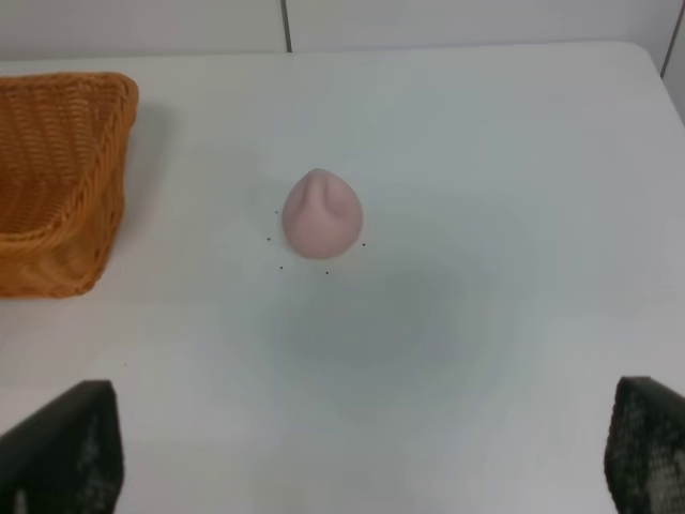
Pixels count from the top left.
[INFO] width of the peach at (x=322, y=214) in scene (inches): 2.6
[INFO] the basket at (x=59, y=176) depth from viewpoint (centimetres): 57.3
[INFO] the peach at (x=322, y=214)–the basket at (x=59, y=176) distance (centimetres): 25.5
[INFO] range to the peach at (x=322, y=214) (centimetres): 48.2
